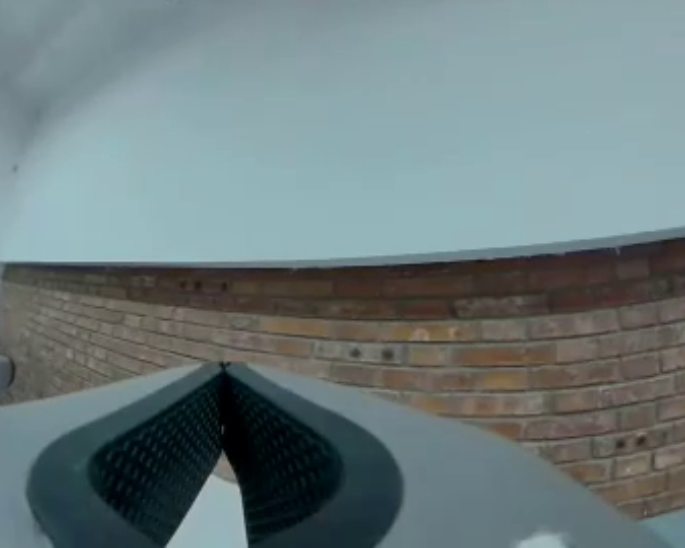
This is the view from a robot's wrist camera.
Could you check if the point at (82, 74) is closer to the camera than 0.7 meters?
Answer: No
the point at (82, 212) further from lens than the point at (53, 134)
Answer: No
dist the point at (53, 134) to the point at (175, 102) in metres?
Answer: roughly 1.450 meters
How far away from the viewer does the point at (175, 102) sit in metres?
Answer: The camera is 1.015 meters from the point at (175, 102).
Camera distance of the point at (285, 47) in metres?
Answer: Maybe 0.914 meters.
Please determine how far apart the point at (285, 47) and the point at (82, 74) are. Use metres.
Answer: Just about 2.059 meters.
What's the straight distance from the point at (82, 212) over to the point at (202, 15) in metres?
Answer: Roughly 1.234 meters.
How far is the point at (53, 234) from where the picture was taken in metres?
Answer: The depth is 1.102 meters.
